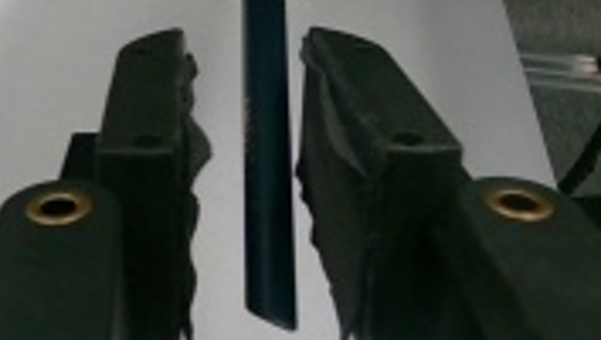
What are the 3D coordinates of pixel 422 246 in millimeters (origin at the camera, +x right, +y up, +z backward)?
(13, -8, -86)

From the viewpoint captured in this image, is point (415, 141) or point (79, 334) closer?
point (79, 334)

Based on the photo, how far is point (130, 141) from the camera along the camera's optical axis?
0.079 metres

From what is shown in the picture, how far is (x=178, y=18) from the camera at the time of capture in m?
0.291

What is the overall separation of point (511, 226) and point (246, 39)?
6.8cm

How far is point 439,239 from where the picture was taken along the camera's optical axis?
0.084 meters

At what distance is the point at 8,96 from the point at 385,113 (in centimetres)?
19.4

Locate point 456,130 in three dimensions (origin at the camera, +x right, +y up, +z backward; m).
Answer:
(0.051, 0.013, -0.255)

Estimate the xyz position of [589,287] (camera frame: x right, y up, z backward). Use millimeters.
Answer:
(25, -10, -68)

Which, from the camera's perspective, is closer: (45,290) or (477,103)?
(45,290)

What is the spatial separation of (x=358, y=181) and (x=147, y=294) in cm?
2.8

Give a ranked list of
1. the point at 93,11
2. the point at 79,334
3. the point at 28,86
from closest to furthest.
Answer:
the point at 79,334 < the point at 28,86 < the point at 93,11

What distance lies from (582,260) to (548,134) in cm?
121.6

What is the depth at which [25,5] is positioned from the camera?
28.8cm

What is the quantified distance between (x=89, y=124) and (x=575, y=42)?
131.7 cm

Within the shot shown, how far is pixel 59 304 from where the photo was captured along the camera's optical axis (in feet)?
0.199

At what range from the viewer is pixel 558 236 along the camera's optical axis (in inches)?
2.96

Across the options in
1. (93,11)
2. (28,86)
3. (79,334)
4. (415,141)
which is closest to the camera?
(79,334)

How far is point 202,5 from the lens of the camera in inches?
11.77

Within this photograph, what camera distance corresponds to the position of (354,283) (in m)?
0.091

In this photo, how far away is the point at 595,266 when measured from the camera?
7.1 cm
